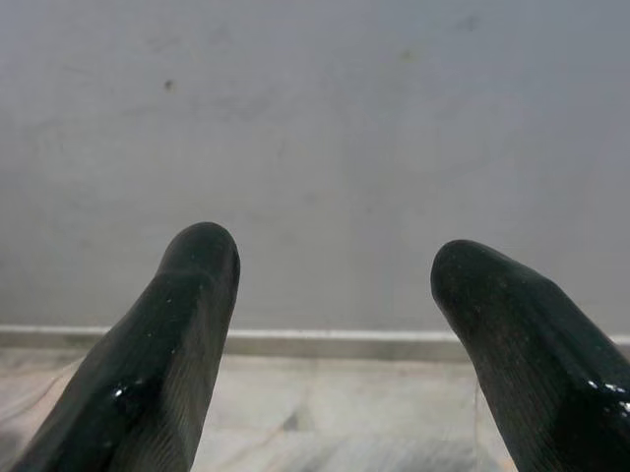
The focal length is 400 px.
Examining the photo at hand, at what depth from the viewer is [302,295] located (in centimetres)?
84.6

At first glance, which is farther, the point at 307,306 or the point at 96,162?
the point at 307,306

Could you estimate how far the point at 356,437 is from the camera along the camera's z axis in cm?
82.0

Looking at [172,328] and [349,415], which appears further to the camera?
[349,415]

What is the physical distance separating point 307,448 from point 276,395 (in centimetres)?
14.3

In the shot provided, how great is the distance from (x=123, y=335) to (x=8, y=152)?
0.91m

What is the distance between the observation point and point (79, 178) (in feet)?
2.50

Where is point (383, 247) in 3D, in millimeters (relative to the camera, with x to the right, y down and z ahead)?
(122, 17, 751)

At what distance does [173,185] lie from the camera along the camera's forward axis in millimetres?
750

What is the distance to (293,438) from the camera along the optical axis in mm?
837

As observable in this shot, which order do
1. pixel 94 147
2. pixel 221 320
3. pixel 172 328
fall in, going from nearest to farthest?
pixel 172 328, pixel 221 320, pixel 94 147

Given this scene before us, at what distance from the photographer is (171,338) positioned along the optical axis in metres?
0.06

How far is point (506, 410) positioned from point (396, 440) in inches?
32.82

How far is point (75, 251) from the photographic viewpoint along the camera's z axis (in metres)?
0.85

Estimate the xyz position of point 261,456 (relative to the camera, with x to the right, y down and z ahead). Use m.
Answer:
(-0.118, 0.449, 0.819)

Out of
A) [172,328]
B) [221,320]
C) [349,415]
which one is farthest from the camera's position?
[349,415]

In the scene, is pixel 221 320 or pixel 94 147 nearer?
pixel 221 320

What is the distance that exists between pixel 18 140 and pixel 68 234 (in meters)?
0.20

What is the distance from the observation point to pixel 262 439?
33.32 inches

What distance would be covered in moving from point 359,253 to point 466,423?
0.41m

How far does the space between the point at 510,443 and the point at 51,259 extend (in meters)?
1.02

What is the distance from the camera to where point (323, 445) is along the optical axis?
81.7 cm

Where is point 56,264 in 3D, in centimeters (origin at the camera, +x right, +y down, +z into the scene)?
(-58.4, 5.6, 88.4)
